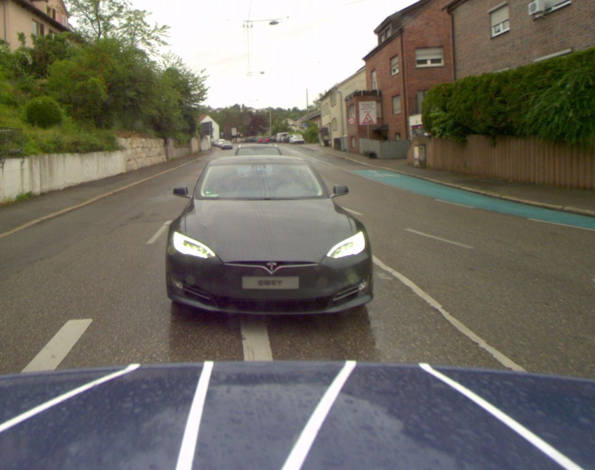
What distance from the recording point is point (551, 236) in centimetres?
913

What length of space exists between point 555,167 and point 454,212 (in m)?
5.16

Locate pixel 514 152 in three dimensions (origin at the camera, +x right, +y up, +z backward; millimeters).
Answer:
(7156, 2967, -15959)

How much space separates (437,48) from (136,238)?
2724 centimetres

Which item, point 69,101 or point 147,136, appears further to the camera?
point 147,136

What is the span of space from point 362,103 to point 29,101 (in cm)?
2160

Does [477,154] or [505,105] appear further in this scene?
[477,154]

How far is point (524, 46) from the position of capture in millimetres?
18230

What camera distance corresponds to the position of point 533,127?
14389 mm

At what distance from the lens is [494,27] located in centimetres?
1988

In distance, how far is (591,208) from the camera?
1190 cm

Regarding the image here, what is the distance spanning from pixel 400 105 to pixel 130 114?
19.5 metres

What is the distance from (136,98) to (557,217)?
22.9m

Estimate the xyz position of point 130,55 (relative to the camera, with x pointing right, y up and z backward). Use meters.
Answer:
(-11.55, 12.19, -25.80)

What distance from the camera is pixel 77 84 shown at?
59.6ft

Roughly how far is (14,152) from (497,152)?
669 inches

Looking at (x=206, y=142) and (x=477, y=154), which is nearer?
(x=477, y=154)

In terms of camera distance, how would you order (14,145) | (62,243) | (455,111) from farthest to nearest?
(455,111) → (14,145) → (62,243)

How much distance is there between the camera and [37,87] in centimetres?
1929

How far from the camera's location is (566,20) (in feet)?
52.5

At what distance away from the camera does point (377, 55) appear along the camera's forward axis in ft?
113

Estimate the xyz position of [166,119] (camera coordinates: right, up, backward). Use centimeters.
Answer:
(-1229, 1060, -3682)

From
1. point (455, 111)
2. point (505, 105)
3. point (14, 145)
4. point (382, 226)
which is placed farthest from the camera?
point (455, 111)
